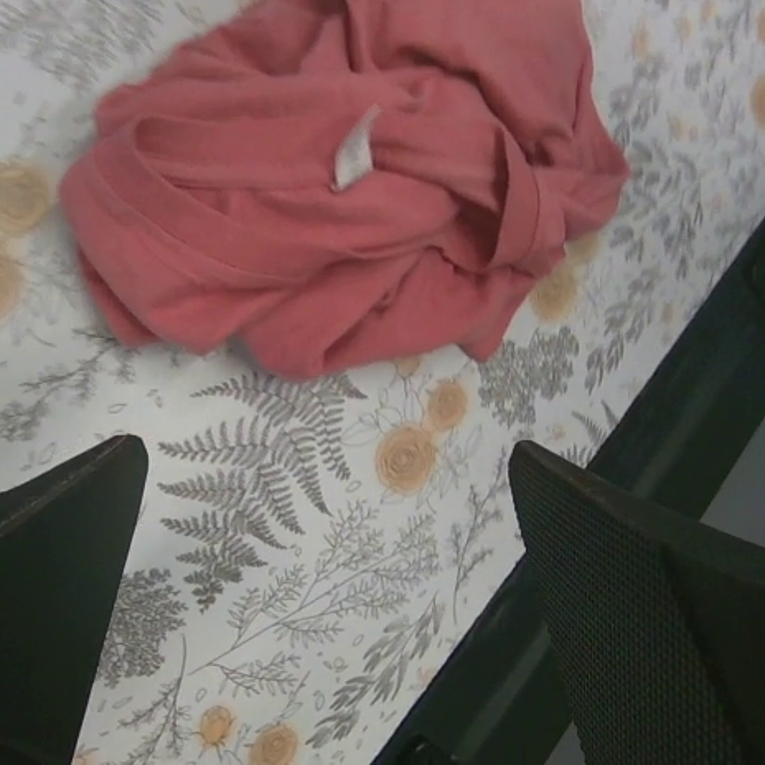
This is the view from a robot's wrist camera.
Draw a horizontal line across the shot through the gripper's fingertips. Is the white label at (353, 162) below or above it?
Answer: above
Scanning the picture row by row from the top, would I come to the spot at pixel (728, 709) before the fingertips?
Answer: no
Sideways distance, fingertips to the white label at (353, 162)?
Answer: right 1 cm
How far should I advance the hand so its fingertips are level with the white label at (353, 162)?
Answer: about 16 cm
